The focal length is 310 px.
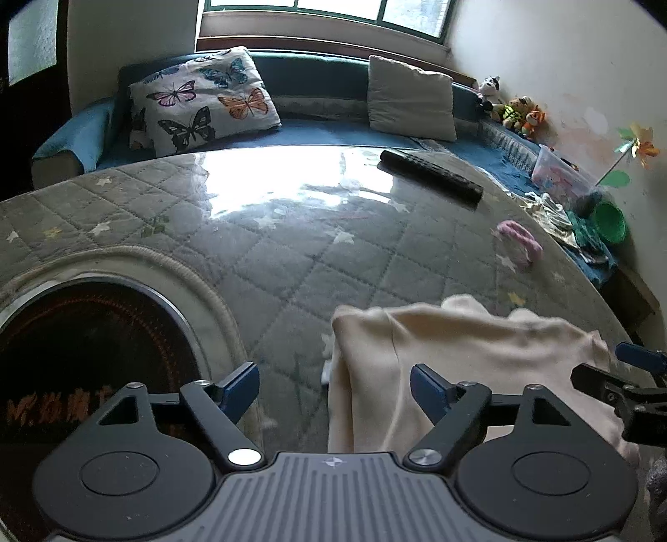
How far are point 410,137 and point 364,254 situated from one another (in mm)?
1579

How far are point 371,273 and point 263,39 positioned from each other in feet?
6.631

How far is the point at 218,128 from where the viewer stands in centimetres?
108.0

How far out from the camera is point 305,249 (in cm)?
27.0

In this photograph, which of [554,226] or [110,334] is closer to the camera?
[110,334]

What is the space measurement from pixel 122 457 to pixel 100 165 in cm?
133.7

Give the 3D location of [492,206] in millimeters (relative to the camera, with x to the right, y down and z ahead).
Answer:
(234, -130, 409)

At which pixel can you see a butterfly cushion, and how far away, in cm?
[200,99], 101.9 cm

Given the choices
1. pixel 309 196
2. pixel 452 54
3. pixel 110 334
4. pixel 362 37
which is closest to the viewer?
pixel 110 334

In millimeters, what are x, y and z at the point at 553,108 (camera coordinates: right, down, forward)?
(1405, -1194, 1354)

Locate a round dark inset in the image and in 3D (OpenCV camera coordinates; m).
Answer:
(91, 355), at (-0.173, 0.043, 0.167)

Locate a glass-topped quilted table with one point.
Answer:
(291, 249)

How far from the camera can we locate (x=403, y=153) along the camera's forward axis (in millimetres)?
434

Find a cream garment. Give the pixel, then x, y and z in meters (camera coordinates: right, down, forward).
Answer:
[466, 358], at (0.086, 0.043, 0.189)

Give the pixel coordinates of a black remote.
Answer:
(431, 177)

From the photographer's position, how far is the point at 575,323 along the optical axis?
27.1 cm

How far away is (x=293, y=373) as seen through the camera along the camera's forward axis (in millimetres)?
190

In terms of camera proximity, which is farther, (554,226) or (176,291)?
(554,226)

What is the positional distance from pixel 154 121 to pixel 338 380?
1.304m

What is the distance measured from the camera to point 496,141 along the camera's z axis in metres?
1.705

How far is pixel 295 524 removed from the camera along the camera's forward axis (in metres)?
0.042

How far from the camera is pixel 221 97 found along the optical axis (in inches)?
41.92
